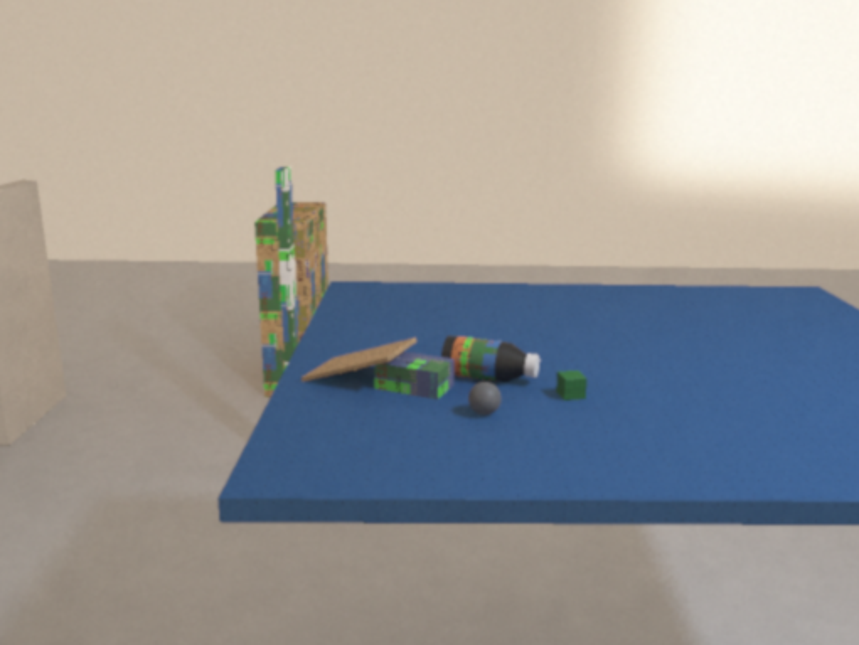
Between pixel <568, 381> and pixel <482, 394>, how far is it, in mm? 127
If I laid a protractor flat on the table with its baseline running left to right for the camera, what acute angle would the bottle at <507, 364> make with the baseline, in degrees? 20
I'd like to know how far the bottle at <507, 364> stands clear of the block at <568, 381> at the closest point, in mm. 31
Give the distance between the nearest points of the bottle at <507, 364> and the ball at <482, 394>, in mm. 70
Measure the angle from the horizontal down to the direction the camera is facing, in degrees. 17
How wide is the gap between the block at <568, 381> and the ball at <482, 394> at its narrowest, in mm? 93
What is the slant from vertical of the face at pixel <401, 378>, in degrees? 0
